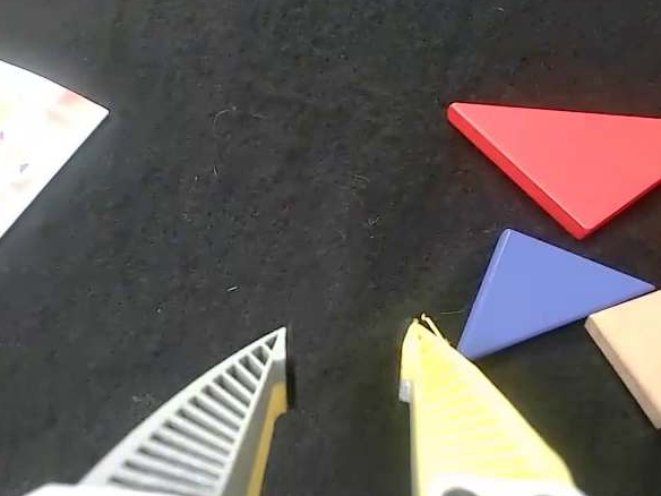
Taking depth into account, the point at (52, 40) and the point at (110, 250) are 11.2 cm apart.
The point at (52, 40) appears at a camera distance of 22.8 cm.
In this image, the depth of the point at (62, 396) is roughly 16.6 cm.
